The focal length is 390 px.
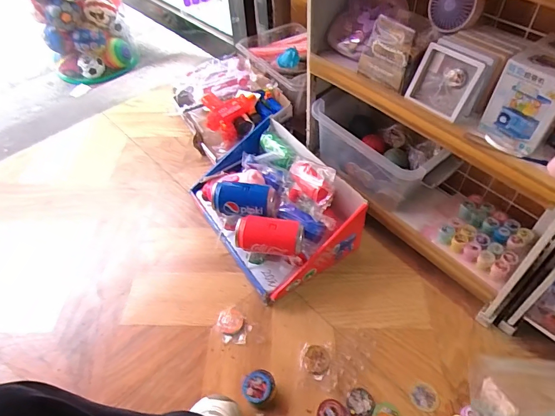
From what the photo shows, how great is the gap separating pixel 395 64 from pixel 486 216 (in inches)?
13.21

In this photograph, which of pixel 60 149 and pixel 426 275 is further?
pixel 60 149

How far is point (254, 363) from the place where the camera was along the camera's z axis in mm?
693

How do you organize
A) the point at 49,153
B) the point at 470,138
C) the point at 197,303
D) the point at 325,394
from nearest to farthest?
the point at 470,138 → the point at 325,394 → the point at 197,303 → the point at 49,153

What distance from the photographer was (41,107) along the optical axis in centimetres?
110.6

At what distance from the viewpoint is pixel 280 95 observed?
982 mm

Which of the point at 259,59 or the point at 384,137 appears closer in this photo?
the point at 384,137

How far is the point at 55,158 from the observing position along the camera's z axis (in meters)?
0.919

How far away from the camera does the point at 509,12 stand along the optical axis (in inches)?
22.40

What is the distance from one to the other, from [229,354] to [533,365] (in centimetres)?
53.2

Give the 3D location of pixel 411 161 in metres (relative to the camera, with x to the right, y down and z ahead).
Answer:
(0.261, -0.091, 0.766)

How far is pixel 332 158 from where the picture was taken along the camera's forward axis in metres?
0.816

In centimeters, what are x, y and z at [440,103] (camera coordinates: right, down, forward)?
(24.0, -15.4, 57.9)

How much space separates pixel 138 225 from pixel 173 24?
804mm

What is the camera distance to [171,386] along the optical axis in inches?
26.90

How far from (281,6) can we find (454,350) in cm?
97.5

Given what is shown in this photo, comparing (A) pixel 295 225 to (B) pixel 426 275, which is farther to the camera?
(B) pixel 426 275

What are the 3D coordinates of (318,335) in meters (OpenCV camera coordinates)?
(0.075, 0.233, 0.720)

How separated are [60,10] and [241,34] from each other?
1.676 feet

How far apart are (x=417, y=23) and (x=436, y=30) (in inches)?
2.04

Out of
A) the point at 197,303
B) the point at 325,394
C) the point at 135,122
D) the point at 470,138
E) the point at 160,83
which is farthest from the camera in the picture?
the point at 160,83

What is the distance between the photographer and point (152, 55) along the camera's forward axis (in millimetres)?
1380

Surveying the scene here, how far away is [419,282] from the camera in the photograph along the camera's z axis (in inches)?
30.55
